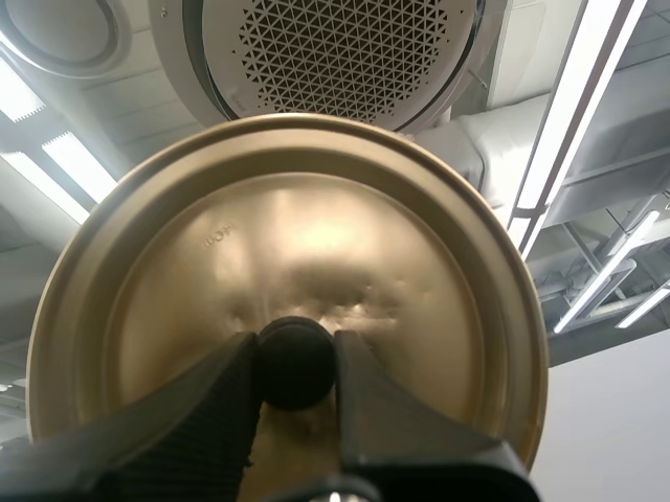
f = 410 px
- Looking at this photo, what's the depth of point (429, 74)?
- 4 feet.
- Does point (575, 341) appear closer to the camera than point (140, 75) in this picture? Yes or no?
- No.
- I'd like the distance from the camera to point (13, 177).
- 4 feet.
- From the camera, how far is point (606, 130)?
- 5 feet.
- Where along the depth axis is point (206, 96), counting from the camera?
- 3 feet.
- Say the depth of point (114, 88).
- 5 feet.
